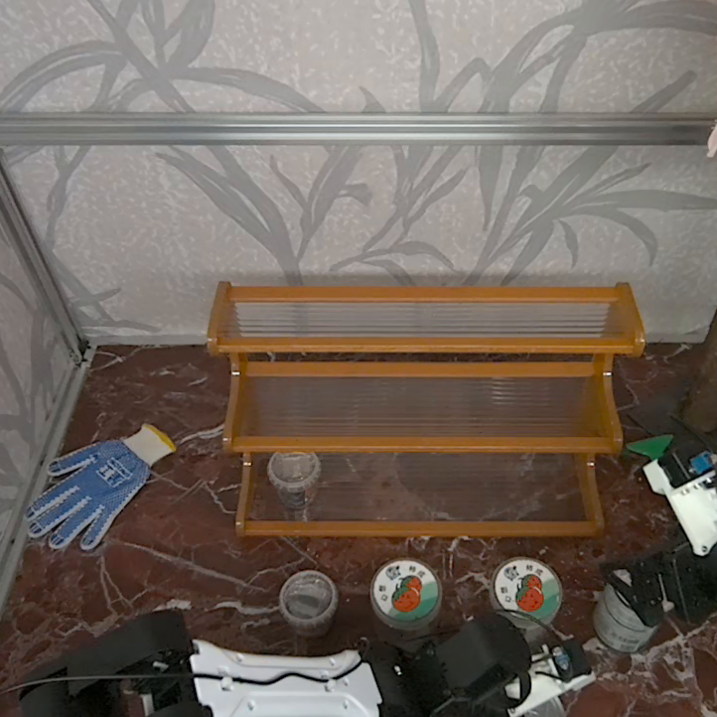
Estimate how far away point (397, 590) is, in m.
0.85
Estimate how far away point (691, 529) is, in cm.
63.4
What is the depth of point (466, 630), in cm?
63.0
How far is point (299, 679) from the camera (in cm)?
52.9
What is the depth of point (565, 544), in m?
0.99
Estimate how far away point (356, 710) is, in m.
0.56
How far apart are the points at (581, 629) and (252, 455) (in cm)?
49.1
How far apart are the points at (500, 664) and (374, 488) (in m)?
0.46
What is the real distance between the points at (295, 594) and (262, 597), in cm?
8.1
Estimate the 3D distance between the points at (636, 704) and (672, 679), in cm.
5.7
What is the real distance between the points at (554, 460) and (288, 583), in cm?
43.7
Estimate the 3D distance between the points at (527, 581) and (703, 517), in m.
0.28
